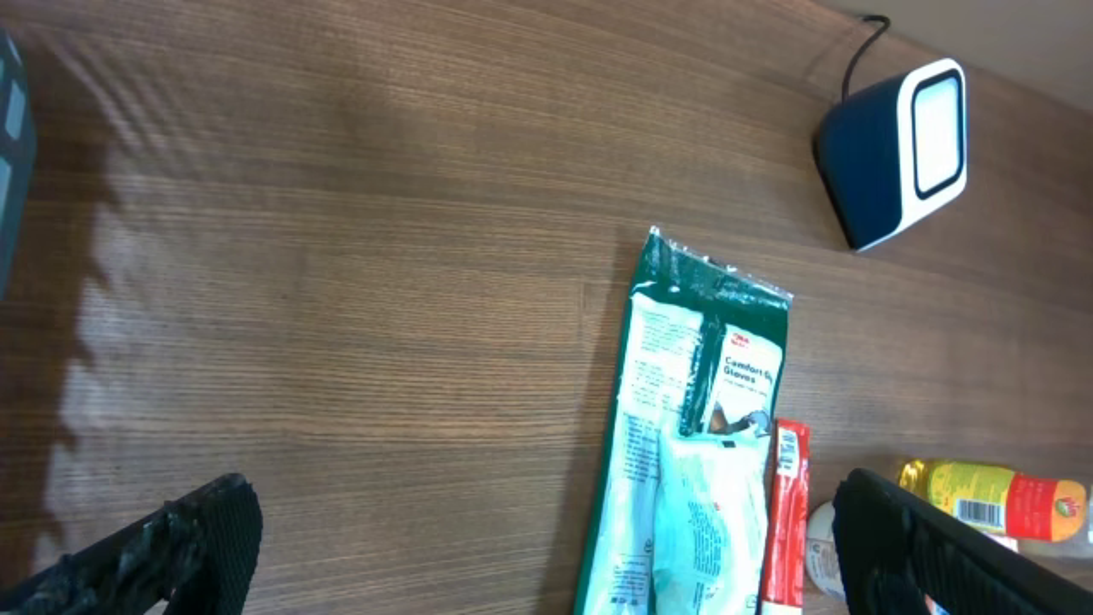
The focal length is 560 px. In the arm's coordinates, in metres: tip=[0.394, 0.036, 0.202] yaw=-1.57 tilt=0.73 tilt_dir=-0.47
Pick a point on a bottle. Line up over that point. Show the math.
Bottle: pixel (1008, 503)
Where the gripper would land: (391, 439)
Offset right in the picture ≈ 0.401 m
Offset up in the picture ≈ -0.043 m
Picture right, in the arm's axes = (cos(yaw), sin(yaw)) = (cos(-1.57), sin(-1.57)) = (0.001, -1.000)
Picture up, in the arm's axes = (-sin(yaw), cos(yaw)) = (1.000, 0.001)
Move = offset right × picture right + offset up × picture up = 0.401 × (0.001, -1.000) + (-0.043) × (1.000, 0.001) = (-0.043, -0.401) m
New position = tip + move = (0.394, 0.036) + (-0.043, -0.401) = (0.351, -0.365) m
Distance to move = √((-0.043)² + (-0.401)²) = 0.403 m
Lined up before moving (within 0.02 m)? 0.403 ≥ 0.02, so no
